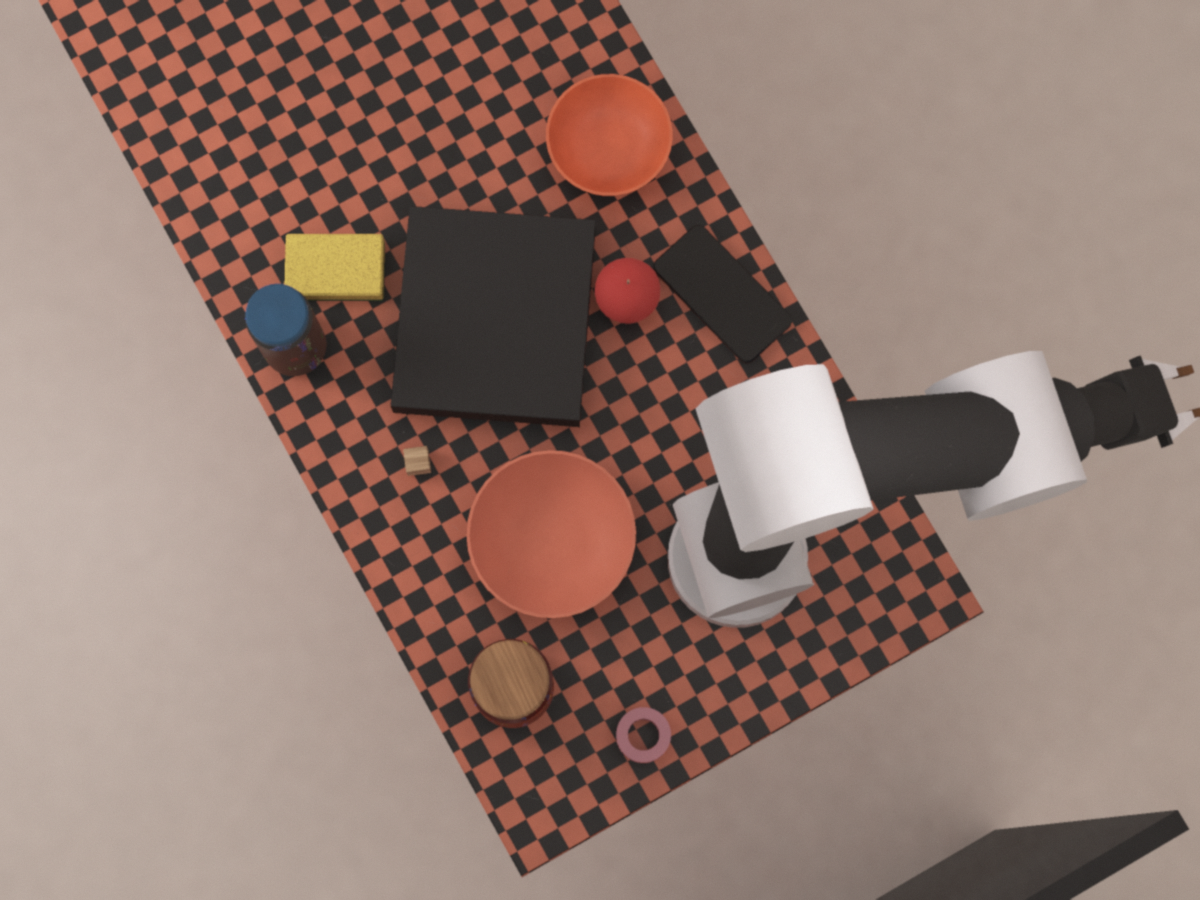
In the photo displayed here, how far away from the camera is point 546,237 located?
7.893 ft

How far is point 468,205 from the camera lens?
2450 millimetres

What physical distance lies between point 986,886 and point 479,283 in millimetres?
809

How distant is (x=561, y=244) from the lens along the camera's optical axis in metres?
2.405

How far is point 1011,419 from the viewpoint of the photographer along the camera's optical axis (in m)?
1.941

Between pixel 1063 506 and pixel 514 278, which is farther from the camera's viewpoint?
pixel 1063 506

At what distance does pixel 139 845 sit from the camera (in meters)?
3.053

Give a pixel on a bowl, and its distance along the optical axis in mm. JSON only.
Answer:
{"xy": [551, 534], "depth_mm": 2384}

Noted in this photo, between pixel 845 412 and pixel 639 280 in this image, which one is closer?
pixel 845 412

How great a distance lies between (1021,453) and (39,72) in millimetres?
1804

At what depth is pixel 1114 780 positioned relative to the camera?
10.074 ft

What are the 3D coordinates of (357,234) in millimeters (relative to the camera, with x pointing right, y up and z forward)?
(-252, 224, 2418)

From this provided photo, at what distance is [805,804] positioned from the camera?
3.064 meters

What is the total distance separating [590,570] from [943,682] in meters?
0.878

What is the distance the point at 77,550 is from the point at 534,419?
3.238 feet

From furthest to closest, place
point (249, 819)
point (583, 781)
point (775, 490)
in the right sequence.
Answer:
1. point (249, 819)
2. point (583, 781)
3. point (775, 490)

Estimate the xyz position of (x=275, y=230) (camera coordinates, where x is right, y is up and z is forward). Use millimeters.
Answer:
(-341, 230, 2445)

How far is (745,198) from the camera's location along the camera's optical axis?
3.212m
